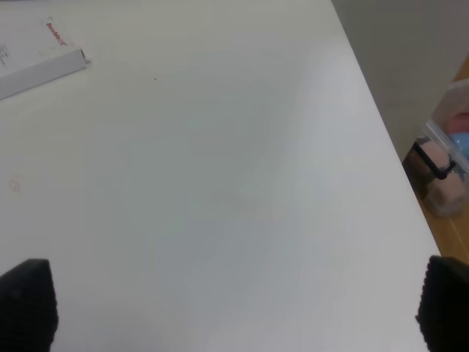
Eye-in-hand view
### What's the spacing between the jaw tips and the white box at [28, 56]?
406 millimetres in a straight line.

